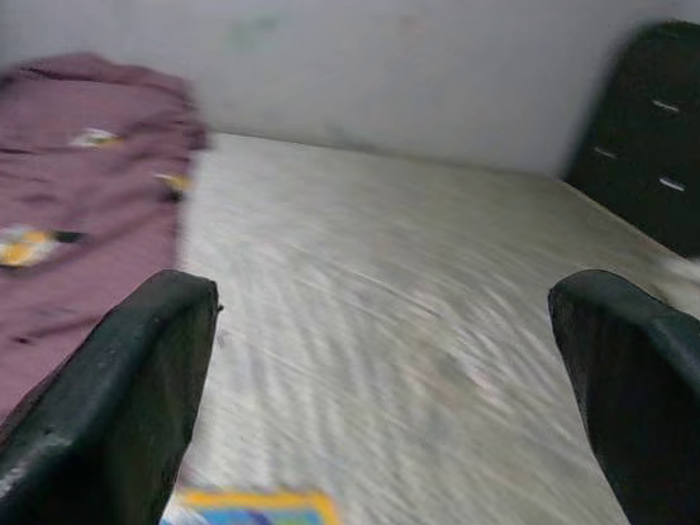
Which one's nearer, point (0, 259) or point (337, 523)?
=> point (337, 523)
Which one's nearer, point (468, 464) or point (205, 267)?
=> point (468, 464)
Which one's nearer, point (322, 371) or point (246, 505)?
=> point (246, 505)
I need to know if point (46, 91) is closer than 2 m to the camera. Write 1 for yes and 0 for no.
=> 1
